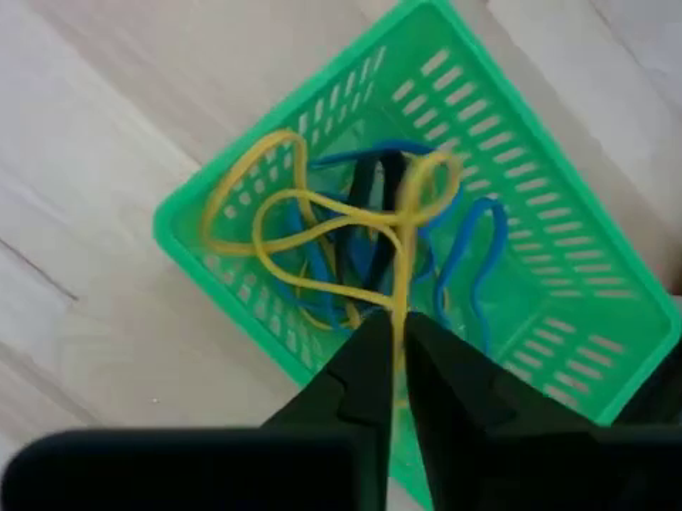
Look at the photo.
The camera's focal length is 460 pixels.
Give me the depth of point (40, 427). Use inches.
About 6.8 in.
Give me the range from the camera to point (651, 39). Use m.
It's 0.223 m away.
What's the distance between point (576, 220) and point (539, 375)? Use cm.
6.8 cm
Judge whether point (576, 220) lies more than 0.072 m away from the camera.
yes
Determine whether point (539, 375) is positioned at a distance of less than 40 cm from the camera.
yes
